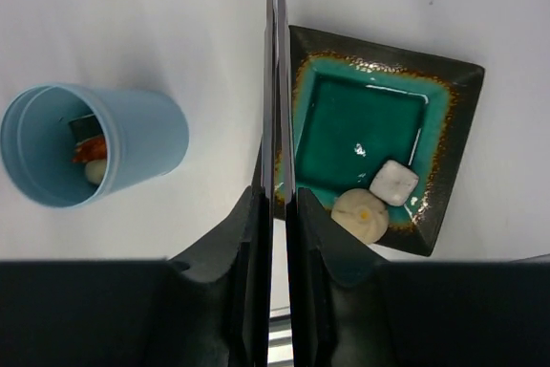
Placing a thin print of this photo face up on a lightbox and looking down, which side would the dark plate at 372,103 appear on: left or right?
A: right
B: left
=> A
Counting pixel columns from the left edge, does the dark plate at 372,103 come before the middle column?
A: no
B: yes
=> A
